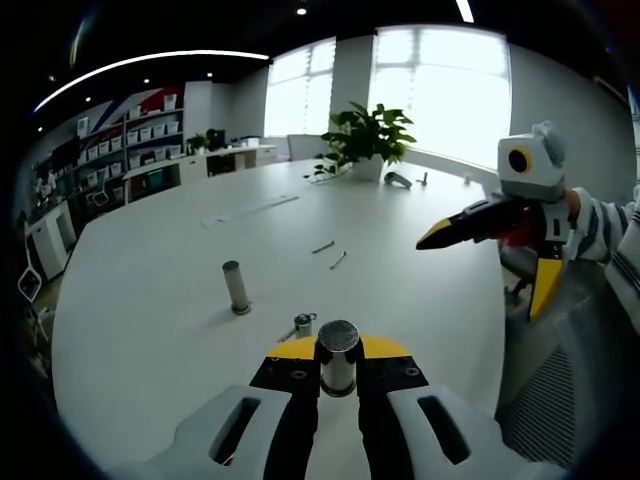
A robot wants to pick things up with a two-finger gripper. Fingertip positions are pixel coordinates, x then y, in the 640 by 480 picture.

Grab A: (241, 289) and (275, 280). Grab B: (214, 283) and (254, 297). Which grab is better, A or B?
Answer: B

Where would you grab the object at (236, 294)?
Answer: [[219, 292], [253, 283]]

